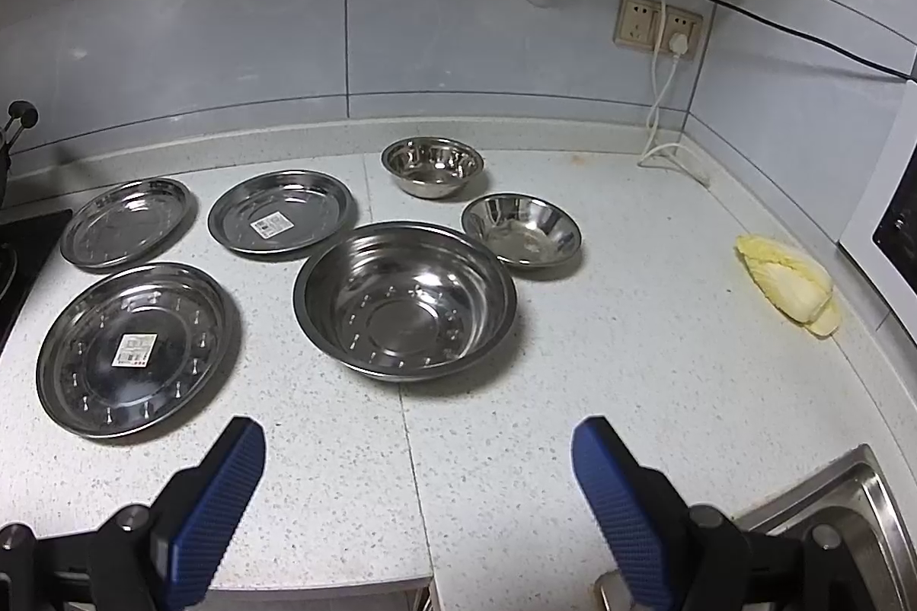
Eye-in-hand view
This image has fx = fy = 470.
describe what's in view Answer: A kitchen counter with shiny metal dishes on the left and in the middle, a yellowish leafy vegetable on the right, a sink corner at lower right, and two blue-padded gripper fingers in front.
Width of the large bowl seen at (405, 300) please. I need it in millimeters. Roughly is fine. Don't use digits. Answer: one hundred eighty-eight millimetres
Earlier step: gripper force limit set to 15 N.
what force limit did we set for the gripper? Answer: 15 N
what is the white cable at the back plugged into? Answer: It's plugged into the socket on the wall.
